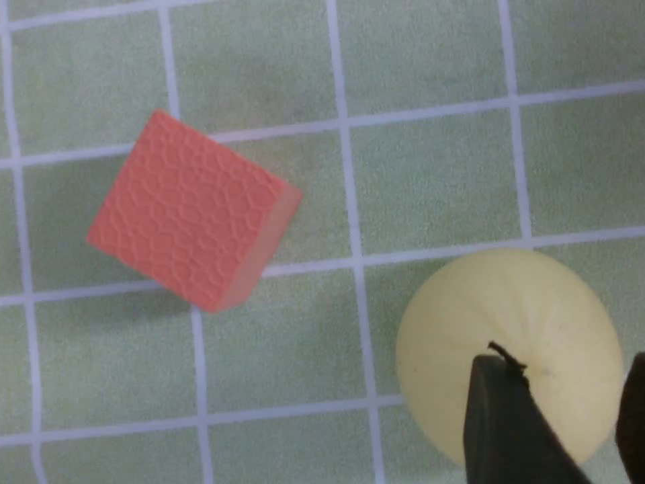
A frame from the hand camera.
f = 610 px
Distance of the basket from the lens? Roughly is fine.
I'd need a view that shows the basket, and this one doesn't.
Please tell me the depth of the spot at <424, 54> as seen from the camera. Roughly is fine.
17 cm
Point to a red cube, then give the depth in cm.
<189, 208>, 14 cm
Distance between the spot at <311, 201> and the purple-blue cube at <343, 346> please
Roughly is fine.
No purple-blue cube in view, so I can't say.
